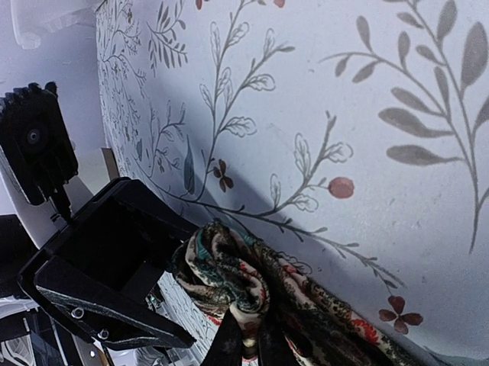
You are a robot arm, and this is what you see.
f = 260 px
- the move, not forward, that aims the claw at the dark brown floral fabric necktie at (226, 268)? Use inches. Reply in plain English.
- Move 0.3 inches to the left and 1.0 inches up.
